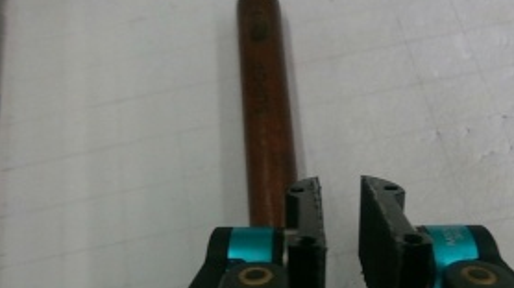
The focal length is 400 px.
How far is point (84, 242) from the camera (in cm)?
14.5
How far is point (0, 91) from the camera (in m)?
0.170
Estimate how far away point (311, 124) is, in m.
0.151
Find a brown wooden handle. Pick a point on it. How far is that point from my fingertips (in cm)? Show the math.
Where the fingertips would meet: at (330, 220), depth: about 11.2 cm
Brown wooden handle: at (263, 63), depth: about 14.8 cm
Ahead = object depth - fingertip depth = 14.8 - 11.2 = 3.6 cm
Right of the fingertips: about -2.2 cm
Down from the fingertips: about -5.6 cm
Total distance = sqrt(ahead^2 + right^2 + down^2) = sqrt(3.6^2 + (-2.2)^2 + (-5.6)^2) = 7.0 cm
